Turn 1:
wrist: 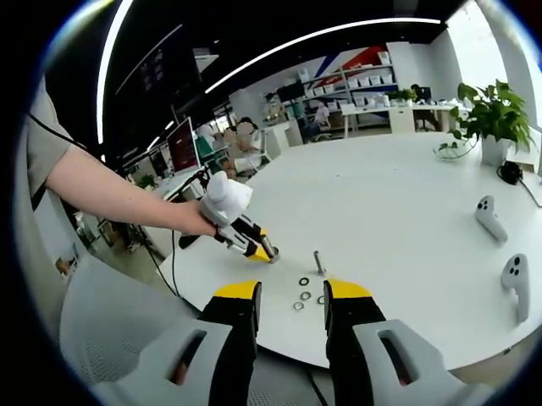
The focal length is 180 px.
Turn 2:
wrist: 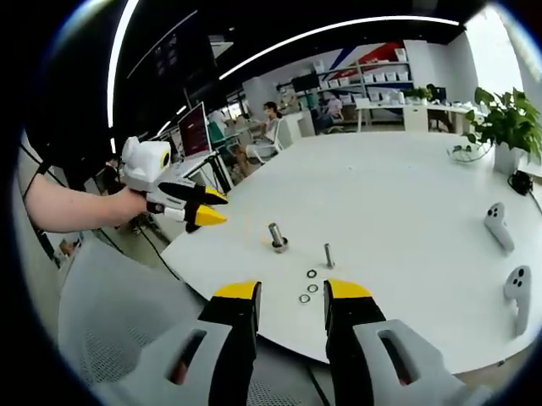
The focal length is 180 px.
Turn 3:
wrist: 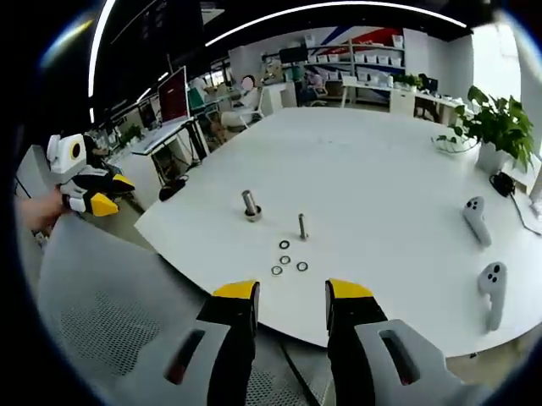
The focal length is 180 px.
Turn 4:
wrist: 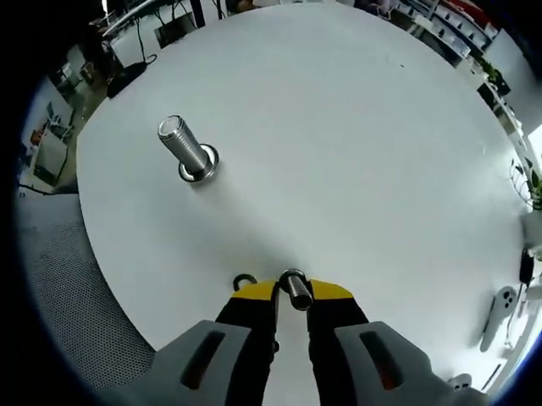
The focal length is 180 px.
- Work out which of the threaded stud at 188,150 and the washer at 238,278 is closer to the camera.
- The threaded stud, by the look of it.
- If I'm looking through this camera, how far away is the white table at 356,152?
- Approximately 16 centimetres.
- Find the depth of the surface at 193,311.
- That's 12 centimetres.
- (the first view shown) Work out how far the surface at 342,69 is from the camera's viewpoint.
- It's 430 centimetres away.
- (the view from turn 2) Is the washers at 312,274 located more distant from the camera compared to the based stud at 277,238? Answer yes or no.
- No.
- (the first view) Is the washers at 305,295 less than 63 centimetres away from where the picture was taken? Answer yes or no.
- Yes.
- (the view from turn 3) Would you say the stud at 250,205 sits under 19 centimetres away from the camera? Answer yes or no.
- No.
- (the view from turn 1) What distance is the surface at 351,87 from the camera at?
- Depth: 446 centimetres.
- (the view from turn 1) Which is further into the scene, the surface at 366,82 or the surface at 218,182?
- It's the surface at 366,82.
